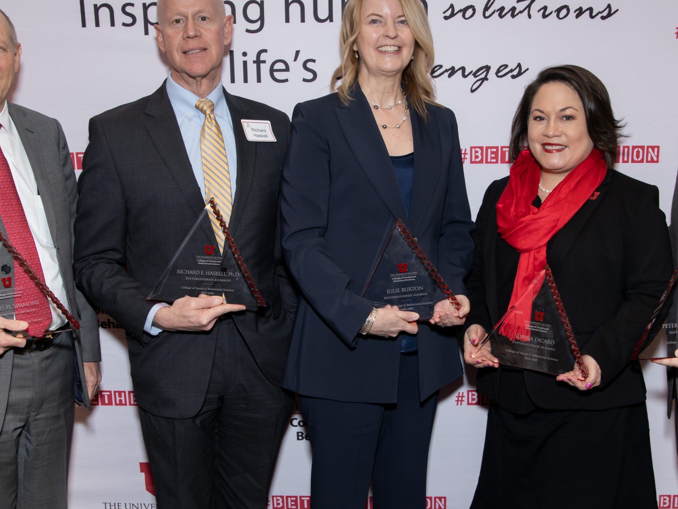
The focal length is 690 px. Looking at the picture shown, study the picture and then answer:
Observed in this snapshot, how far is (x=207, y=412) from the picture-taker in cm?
227

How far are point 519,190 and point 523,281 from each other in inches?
11.8

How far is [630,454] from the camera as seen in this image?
213 centimetres

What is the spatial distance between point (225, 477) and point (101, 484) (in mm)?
983

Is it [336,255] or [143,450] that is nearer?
[336,255]

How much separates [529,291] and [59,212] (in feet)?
4.99

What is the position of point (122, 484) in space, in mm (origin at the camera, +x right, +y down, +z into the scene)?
(-966, 1029, 3090)

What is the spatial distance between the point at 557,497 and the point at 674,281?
76 cm

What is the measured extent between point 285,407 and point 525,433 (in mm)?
808

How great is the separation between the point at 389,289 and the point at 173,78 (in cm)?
100

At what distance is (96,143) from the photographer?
87.3 inches

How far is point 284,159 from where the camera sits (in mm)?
2333

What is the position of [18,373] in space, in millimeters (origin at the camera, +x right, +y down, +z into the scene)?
(-1005, 375, 2206)

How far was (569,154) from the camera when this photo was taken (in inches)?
83.1

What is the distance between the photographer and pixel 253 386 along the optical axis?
228cm

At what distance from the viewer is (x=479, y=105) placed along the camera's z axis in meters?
2.81

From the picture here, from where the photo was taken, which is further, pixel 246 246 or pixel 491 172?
pixel 491 172

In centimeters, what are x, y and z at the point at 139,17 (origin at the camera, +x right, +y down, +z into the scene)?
(-78, -93, 281)

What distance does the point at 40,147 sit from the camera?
2334 millimetres

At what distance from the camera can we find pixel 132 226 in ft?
7.34

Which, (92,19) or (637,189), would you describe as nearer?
(637,189)
